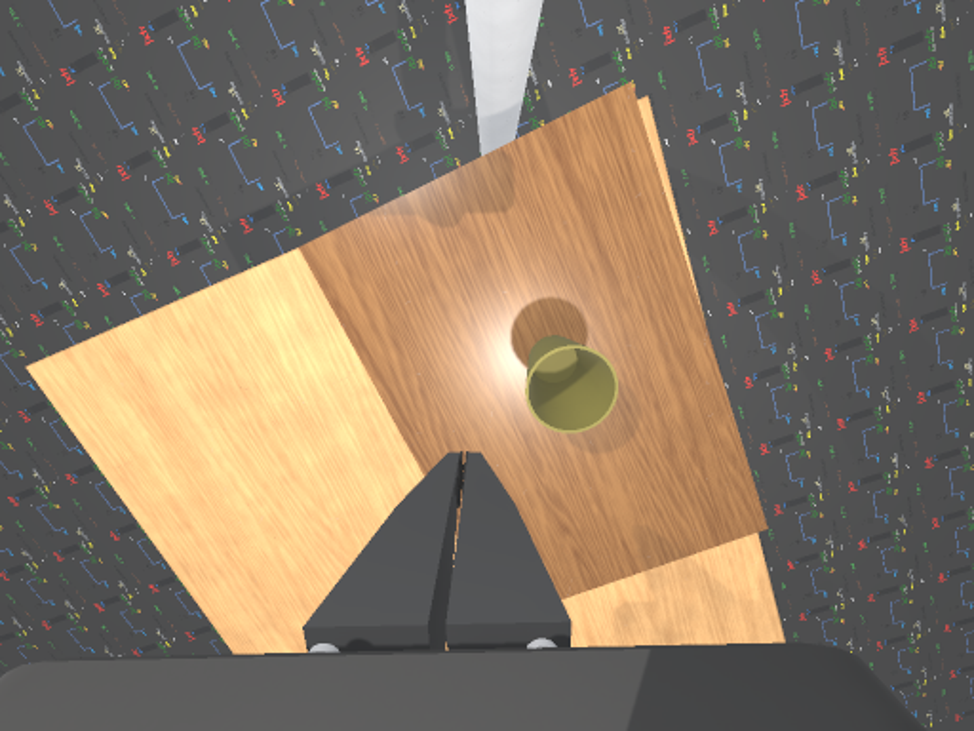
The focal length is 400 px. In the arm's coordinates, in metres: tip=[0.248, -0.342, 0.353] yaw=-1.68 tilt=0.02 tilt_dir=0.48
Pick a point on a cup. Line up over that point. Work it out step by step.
Cup: at (569, 385)
Where the gripper would land: (483, 319)
Gap right in the image ≈ 0.099 m
Gap up in the image ≈ -0.077 m
Image right, in the arm's axes = (cos(yaw), sin(yaw)) = (cos(-1.68), sin(-1.68)) = (-0.109, -0.994)
Image up, in the arm's axes = (-sin(yaw), cos(yaw)) = (0.994, -0.109)
Move = gap right × image right + gap up × image up = 0.099 × (-0.109, -0.994) + (-0.077) × (0.994, -0.109) = (-0.087, -0.090) m
New position = tip + move = (0.248, -0.342) + (-0.087, -0.090) = (0.161, -0.432) m
Distance to move = √((-0.087)² + (-0.090)²) = 0.125 m
Lined up before moving (within 0.02 m)? 0.125 ≥ 0.02, so no
